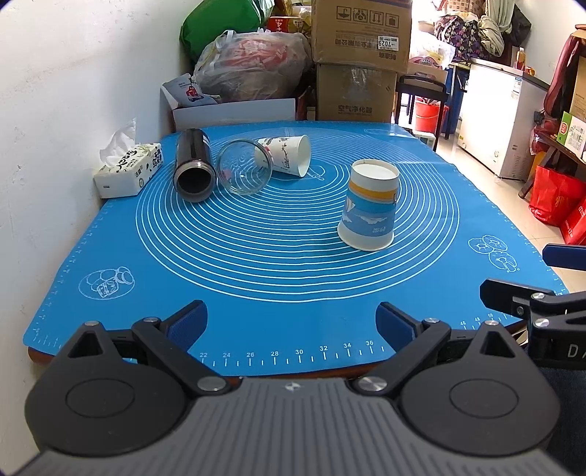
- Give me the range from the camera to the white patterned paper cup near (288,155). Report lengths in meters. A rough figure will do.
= 0.41
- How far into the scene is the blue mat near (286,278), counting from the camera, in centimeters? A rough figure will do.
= 27
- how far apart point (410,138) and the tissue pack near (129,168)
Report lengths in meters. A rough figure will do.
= 0.65
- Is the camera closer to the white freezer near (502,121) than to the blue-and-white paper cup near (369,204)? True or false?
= false
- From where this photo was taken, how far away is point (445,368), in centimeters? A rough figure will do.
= 6
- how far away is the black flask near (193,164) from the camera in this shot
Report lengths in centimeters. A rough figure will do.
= 35
